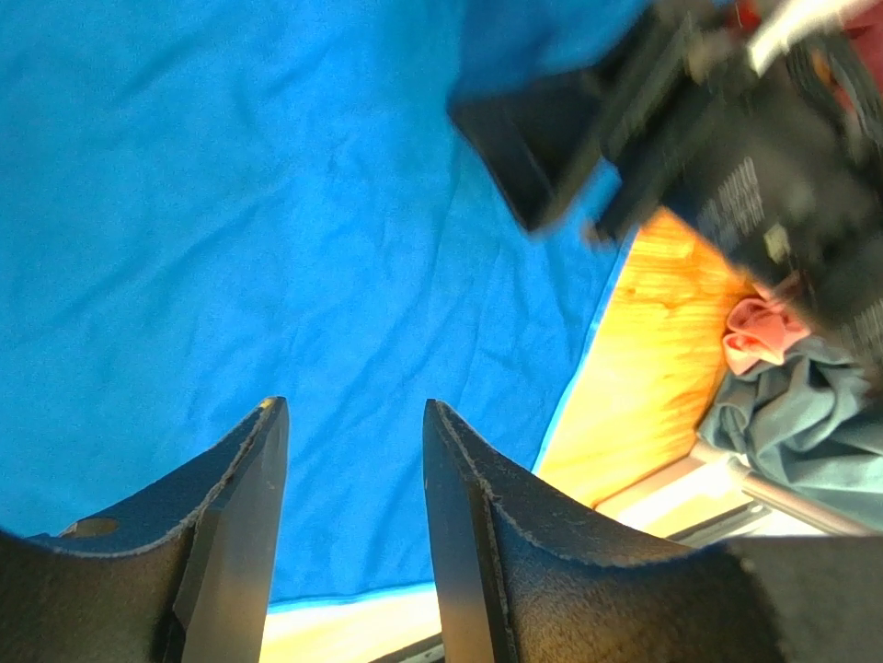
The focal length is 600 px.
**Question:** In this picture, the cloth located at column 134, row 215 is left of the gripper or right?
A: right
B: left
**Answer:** B

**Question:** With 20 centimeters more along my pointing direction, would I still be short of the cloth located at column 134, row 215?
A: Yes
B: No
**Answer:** B

